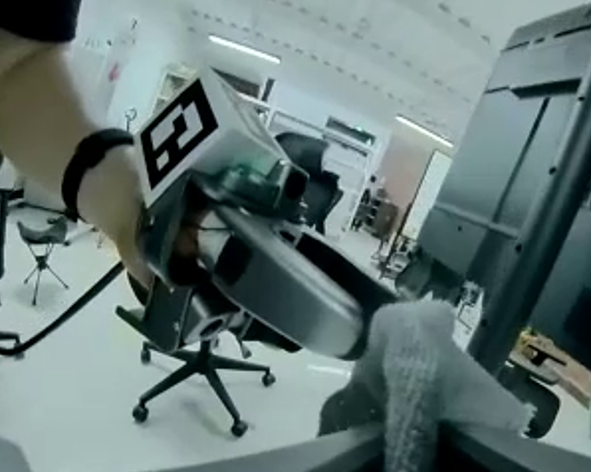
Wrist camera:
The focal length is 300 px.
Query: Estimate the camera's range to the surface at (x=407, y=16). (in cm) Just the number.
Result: 269.2
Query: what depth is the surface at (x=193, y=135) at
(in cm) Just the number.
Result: 17.2
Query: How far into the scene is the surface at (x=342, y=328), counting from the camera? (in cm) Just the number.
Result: 11.8
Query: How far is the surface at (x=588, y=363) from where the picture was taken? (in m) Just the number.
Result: 0.198
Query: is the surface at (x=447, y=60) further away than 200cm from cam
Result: Yes.
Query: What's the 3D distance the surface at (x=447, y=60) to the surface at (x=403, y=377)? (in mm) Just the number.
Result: 4054
